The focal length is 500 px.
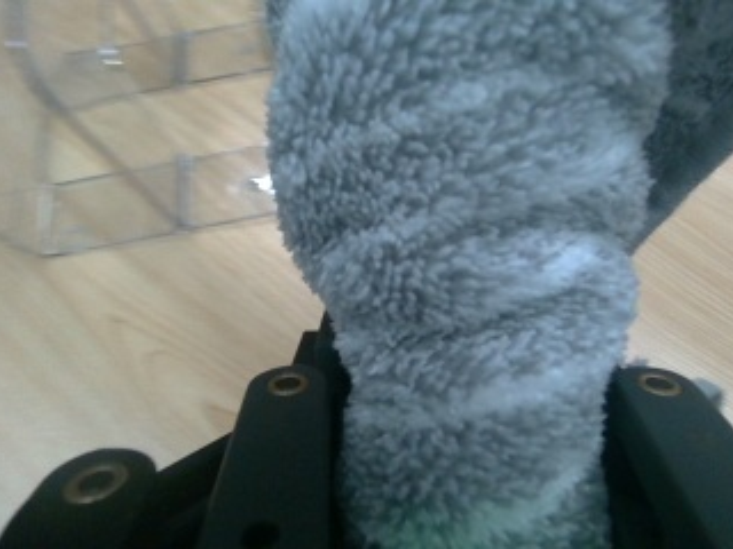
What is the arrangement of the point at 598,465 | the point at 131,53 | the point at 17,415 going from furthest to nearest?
the point at 131,53, the point at 17,415, the point at 598,465

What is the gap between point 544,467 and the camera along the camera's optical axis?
0.209 feet

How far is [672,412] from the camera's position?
0.208 feet

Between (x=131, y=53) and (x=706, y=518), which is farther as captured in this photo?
(x=131, y=53)

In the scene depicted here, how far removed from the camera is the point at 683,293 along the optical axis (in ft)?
0.766

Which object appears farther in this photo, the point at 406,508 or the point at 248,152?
the point at 248,152

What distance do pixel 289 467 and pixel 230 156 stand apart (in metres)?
0.257

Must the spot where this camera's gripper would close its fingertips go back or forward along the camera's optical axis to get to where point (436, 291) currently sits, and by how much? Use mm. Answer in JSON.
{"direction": "back", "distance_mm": 49}

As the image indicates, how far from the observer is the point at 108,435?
0.241 m

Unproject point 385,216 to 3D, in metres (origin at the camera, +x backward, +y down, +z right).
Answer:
(-0.063, -0.007, 0.003)

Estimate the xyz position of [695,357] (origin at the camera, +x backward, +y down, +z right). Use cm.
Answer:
(-22.3, 3.9, 15.4)

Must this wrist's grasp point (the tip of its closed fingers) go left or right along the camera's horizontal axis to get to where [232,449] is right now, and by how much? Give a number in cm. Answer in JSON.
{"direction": "left", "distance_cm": 3.2}

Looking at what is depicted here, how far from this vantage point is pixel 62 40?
335mm

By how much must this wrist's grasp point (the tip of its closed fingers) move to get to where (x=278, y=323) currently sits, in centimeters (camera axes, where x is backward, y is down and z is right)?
(-14.0, 1.8, -5.9)

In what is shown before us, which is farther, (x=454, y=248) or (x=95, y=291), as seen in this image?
(x=95, y=291)

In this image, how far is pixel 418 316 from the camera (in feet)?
0.212

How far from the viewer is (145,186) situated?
0.945 feet

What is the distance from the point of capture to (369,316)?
0.067 meters

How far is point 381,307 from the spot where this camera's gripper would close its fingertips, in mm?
48

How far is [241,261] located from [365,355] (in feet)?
0.679

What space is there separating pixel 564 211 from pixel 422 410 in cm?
3.1

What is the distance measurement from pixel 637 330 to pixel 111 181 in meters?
0.293

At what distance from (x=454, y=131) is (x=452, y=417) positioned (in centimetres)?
3.6

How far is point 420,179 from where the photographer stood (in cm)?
6.1

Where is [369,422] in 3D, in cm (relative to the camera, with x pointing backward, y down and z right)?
(-6.9, 2.0, 0.1)

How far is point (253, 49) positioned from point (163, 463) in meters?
0.243

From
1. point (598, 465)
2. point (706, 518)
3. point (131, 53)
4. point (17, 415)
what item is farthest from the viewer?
point (131, 53)
